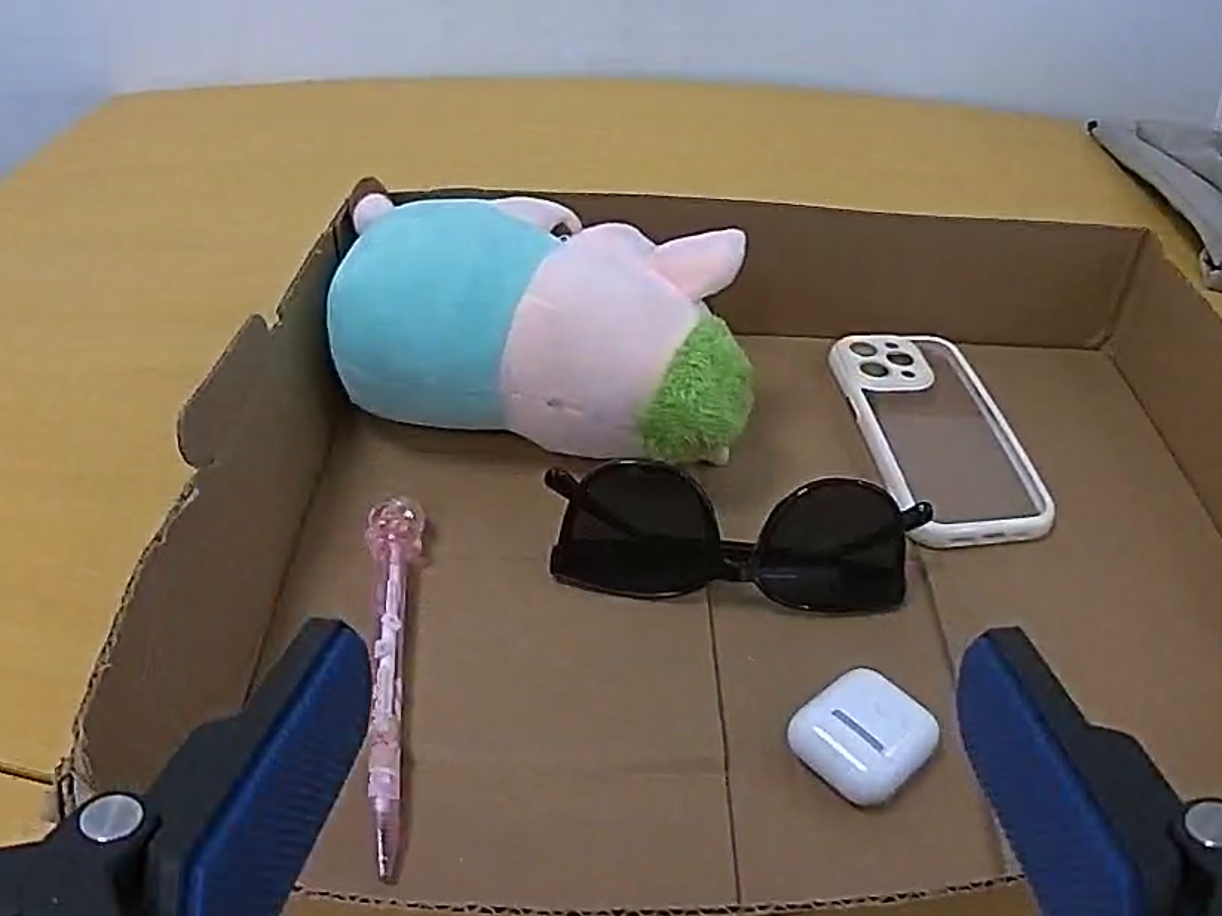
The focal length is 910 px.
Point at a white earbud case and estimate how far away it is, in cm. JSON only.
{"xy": [861, 737], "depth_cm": 27.5}
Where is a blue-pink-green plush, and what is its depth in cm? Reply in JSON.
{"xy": [510, 336], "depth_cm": 36.1}
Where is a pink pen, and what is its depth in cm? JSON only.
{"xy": [394, 662], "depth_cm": 29.9}
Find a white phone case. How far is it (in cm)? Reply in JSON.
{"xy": [940, 440], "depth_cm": 42.3}
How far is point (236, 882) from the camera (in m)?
0.07
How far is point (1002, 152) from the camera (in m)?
0.81
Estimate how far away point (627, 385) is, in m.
0.36
